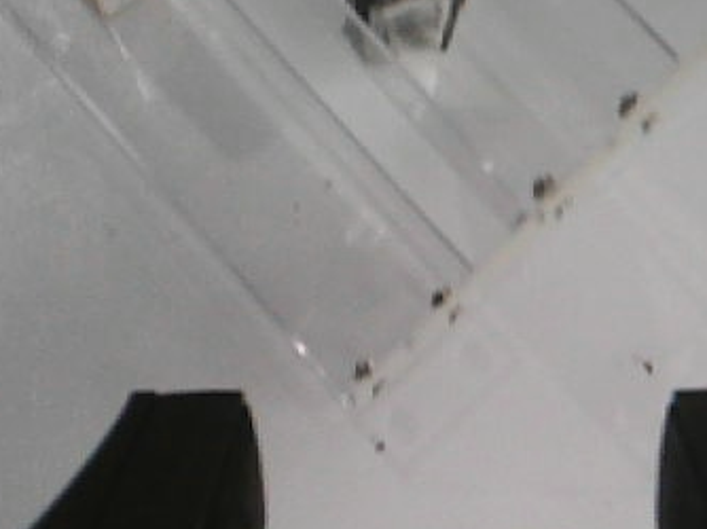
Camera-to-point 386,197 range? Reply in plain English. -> Its depth is about 0.337 m.
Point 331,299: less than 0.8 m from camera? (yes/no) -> Yes
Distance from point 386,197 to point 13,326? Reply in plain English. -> 0.119 m
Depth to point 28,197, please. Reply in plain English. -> 0.333 m or so.
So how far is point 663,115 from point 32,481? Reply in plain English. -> About 0.229 m.
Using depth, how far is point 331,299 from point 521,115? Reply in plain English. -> They're about 0.089 m apart.
